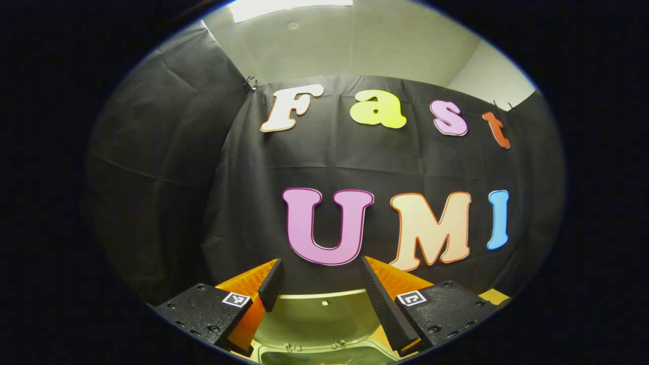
Compute the depth of point <320, 82> in camera coordinates. Say it as you would aloud.

sixty-five centimetres

Does point <248, 165> sit beyond the 32 centimetres mark from the camera? Reply YES or NO.

YES

Point <265, 167> or point <426, 222>: which one is farther away from the camera?

point <265, 167>

Point <245, 84> is how far from point <265, 167>? Say it as you would aloud.

fifty-six centimetres

